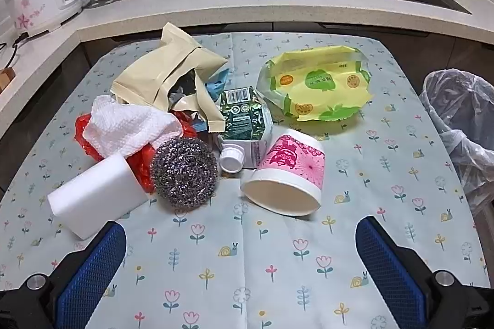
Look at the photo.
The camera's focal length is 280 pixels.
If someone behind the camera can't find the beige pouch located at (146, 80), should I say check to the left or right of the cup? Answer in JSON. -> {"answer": "left"}
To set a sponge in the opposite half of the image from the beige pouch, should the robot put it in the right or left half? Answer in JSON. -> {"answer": "right"}
